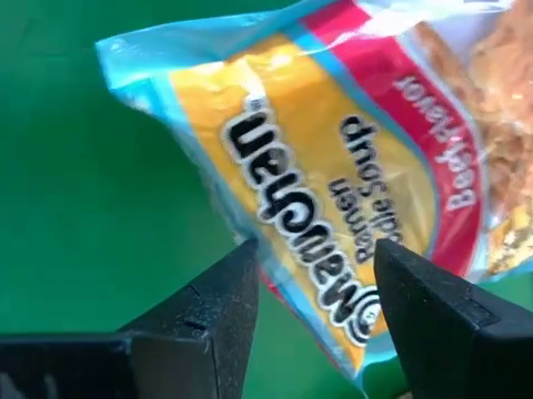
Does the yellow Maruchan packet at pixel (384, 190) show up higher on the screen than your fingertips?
Yes.
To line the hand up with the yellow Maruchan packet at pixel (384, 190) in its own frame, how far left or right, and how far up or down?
Right: 0.7 inches and up: 0.8 inches.
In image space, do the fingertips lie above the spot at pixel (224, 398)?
Yes.
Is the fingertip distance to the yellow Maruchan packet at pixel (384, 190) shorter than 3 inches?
Yes.
